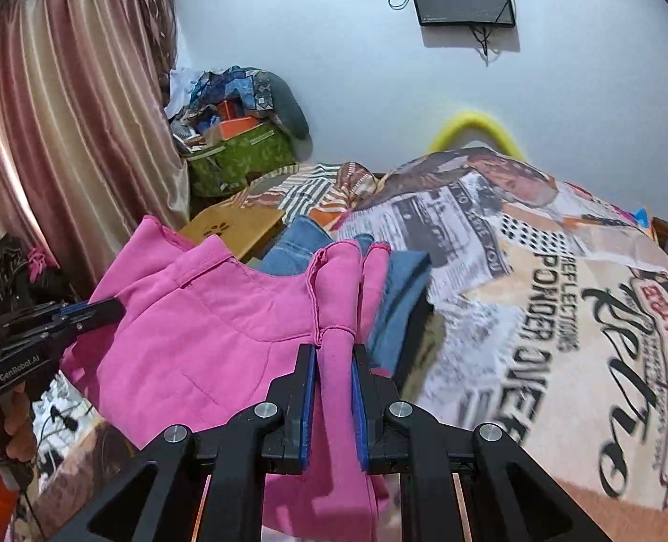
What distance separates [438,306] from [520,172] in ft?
1.16

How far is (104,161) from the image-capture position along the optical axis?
109.7cm

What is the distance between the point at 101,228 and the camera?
111.7 centimetres

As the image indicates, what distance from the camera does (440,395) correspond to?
0.26 metres

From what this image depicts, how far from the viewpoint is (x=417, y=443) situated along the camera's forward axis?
6.2cm

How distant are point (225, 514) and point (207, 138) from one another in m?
1.57

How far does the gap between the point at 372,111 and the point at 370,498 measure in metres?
1.46

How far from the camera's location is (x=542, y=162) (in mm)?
989

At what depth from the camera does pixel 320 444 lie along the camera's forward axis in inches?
3.73

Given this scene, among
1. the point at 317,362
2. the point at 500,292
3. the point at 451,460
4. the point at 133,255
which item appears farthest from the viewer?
the point at 500,292

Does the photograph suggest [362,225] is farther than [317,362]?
Yes

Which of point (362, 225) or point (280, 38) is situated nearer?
point (362, 225)

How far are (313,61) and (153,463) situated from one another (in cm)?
158.9

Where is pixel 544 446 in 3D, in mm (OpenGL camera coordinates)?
(170, -137, -155)

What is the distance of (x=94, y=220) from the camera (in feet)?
3.54

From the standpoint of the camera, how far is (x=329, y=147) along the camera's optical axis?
150.5cm

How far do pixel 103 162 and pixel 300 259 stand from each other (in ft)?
4.87

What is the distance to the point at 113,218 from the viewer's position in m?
1.17

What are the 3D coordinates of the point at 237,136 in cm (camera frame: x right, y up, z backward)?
(-46.0, 65.4, -125.5)

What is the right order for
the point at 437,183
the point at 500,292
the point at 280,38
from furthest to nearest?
1. the point at 280,38
2. the point at 437,183
3. the point at 500,292

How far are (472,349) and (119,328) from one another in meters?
0.34

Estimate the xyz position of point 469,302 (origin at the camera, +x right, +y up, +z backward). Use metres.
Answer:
(0.181, -0.041, -0.360)

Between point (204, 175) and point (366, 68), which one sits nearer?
point (366, 68)
